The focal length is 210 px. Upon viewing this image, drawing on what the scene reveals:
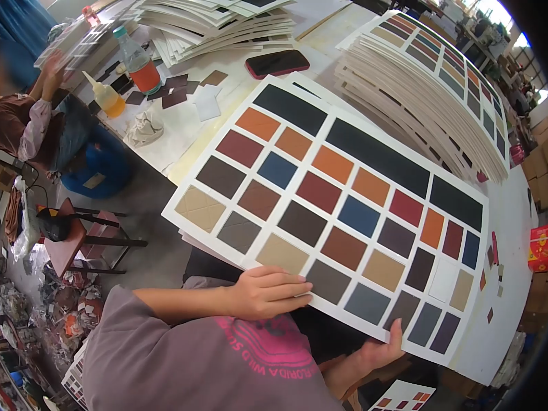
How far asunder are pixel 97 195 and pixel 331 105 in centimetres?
138.8

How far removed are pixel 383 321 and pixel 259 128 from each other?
38.7cm

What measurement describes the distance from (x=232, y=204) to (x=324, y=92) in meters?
0.313

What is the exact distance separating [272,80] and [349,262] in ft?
1.249

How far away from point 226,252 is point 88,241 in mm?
1299

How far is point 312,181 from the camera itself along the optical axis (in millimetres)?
346

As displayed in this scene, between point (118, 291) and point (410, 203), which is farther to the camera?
point (410, 203)

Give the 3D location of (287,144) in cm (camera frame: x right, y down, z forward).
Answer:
(2.5, -10.6, 35.8)

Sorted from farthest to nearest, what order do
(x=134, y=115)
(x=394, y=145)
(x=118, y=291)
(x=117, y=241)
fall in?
(x=117, y=241), (x=134, y=115), (x=394, y=145), (x=118, y=291)

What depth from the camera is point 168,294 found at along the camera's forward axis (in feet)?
1.026

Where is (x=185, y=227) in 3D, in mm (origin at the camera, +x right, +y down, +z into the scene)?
(-135, 34, 303)

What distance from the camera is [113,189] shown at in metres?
1.019

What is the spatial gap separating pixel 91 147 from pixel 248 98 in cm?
96.5

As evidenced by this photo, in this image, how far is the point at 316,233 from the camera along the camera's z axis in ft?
1.063

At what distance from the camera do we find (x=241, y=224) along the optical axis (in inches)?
12.38

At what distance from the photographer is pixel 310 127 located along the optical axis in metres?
0.373

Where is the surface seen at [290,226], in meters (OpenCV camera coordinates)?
(0.025, 0.032, 0.324)

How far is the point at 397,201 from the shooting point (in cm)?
33.7

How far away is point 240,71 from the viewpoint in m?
0.471

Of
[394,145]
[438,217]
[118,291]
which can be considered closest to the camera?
[118,291]

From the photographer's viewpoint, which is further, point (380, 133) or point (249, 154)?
point (380, 133)

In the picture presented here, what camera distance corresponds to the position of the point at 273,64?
62.1 centimetres

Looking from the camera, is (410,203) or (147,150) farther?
(147,150)
